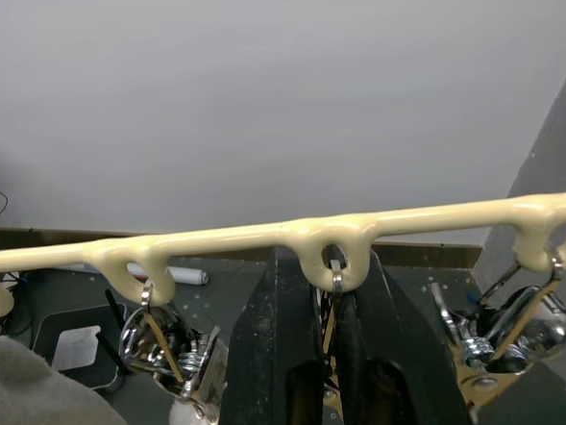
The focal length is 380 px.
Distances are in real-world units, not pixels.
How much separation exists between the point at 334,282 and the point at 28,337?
3.721ft

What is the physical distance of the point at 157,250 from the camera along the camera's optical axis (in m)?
0.075

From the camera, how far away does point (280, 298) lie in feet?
0.231

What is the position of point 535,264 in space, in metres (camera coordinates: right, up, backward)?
(0.052, -0.011, -0.077)

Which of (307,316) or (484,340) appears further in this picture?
(484,340)

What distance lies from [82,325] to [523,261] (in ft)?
3.517

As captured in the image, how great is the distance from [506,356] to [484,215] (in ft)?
0.154

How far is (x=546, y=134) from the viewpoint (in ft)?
2.623

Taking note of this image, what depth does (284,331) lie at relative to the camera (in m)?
0.065

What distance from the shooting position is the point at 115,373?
863 millimetres

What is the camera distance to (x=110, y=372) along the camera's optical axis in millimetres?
875

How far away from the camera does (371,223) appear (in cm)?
6.9

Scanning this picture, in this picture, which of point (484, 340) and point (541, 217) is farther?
point (484, 340)

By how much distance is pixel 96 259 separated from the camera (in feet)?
0.250

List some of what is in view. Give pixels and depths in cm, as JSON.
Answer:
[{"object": "clip", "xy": [337, 281], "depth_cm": 7.3}]

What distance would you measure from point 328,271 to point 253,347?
2.0cm

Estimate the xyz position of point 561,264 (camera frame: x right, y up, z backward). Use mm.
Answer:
(58, -11, -78)
